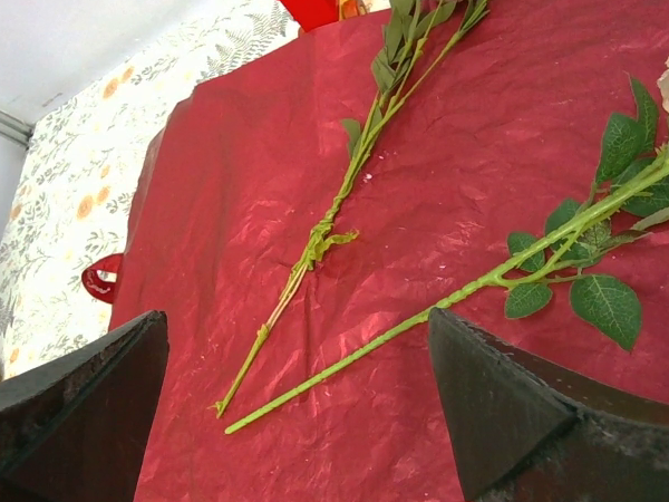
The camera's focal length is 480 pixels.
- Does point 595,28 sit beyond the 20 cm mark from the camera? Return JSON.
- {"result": true}
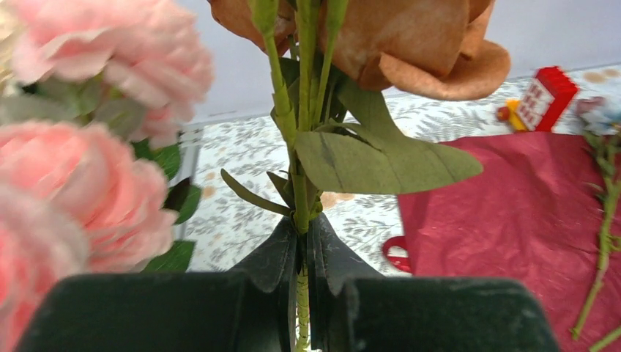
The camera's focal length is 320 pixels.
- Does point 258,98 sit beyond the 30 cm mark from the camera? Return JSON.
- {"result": true}
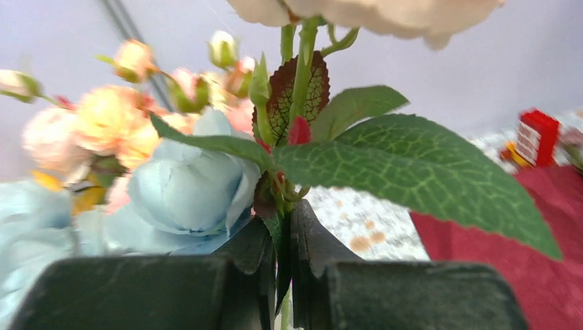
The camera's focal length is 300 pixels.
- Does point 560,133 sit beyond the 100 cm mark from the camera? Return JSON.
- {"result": false}
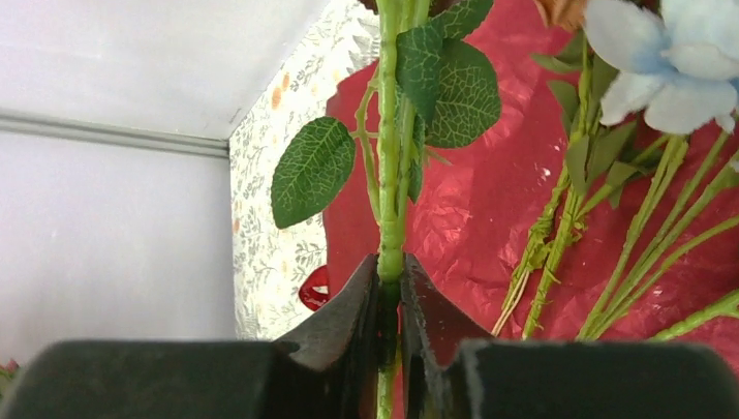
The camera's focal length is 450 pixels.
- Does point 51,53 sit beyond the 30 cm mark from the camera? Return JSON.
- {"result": true}
